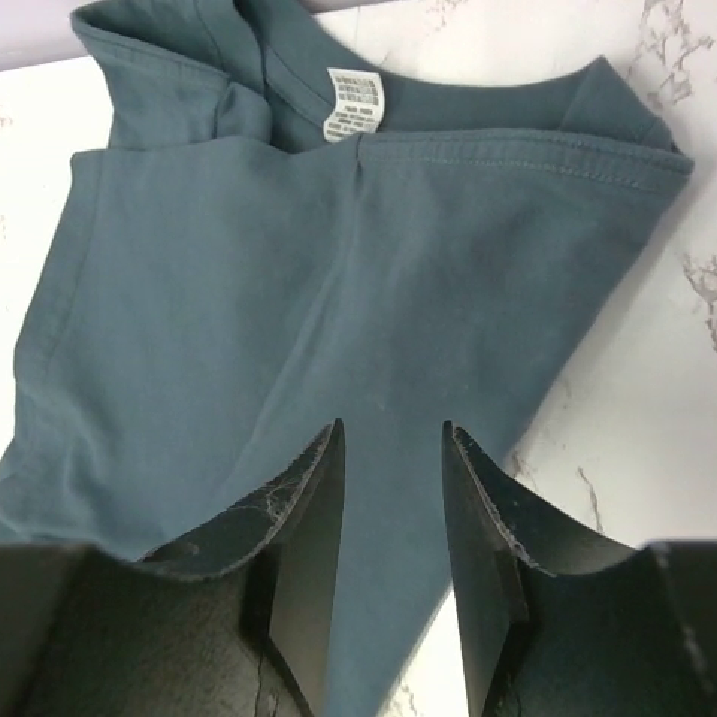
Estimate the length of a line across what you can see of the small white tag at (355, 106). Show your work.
Actual size ≈ 2.3 cm
Endpoints: (352, 135), (359, 70)
Size in pixels = sqrt((359 - 352)^2 + (135 - 70)^2) = 65 px
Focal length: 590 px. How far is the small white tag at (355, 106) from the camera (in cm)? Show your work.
Depth = focal length * actual size / size in pixels = 590 * 2.3 / 65 = 20.9 cm
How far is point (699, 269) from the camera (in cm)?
17.1
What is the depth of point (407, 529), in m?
0.202
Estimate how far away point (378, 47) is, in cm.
22.8
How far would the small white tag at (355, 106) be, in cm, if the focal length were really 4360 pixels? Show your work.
Depth = focal length * actual size / size in pixels = 4360 * 2.3 / 65 = 154.3 cm
